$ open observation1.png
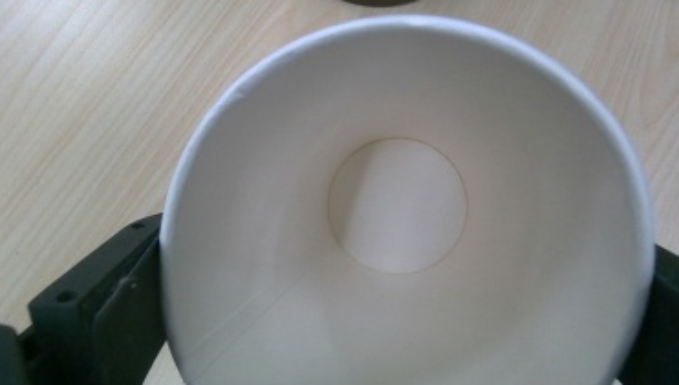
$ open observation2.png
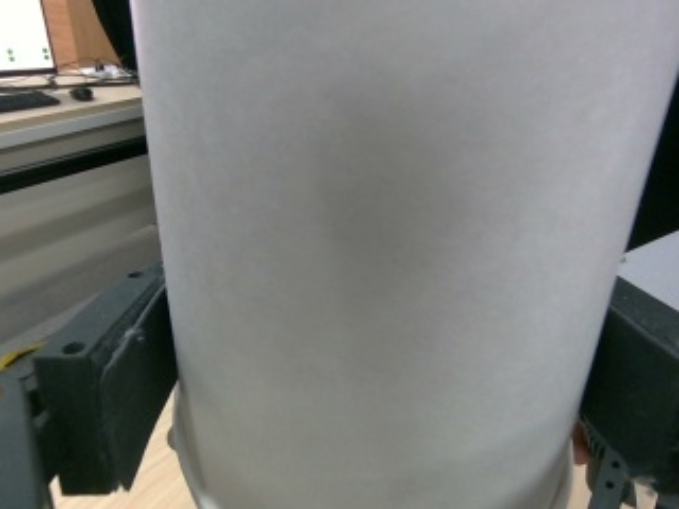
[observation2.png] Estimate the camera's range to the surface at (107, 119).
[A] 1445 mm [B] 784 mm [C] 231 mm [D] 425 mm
A

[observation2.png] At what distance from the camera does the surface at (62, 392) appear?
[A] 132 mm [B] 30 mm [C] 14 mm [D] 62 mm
D

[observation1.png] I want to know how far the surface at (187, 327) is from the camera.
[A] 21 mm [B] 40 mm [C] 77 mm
C

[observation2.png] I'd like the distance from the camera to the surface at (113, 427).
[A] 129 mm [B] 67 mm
B

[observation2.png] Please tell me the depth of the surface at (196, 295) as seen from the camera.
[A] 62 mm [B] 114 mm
A

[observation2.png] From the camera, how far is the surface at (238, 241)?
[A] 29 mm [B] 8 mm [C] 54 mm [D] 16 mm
C

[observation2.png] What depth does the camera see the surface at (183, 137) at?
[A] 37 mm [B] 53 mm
B

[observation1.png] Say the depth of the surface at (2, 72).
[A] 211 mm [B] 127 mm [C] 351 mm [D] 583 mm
A

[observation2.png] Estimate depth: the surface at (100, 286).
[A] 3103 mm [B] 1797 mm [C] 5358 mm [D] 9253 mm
B

